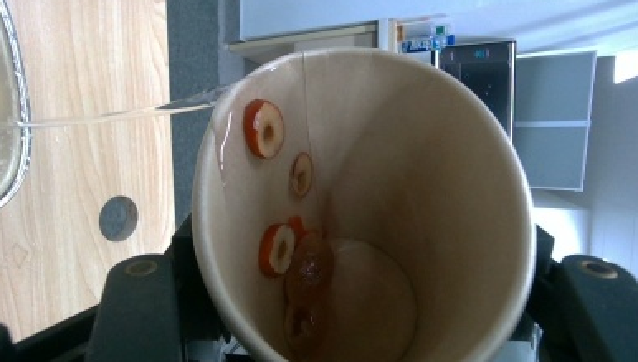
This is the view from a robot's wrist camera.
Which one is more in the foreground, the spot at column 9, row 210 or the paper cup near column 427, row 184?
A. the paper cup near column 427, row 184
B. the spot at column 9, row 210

A. the paper cup near column 427, row 184

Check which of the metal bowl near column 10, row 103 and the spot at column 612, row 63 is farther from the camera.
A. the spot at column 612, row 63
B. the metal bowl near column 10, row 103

A. the spot at column 612, row 63

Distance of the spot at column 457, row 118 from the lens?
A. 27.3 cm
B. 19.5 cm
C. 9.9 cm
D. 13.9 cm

C. 9.9 cm

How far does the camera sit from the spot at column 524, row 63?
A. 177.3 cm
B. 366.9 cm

A. 177.3 cm

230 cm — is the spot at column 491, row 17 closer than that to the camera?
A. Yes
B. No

A. Yes

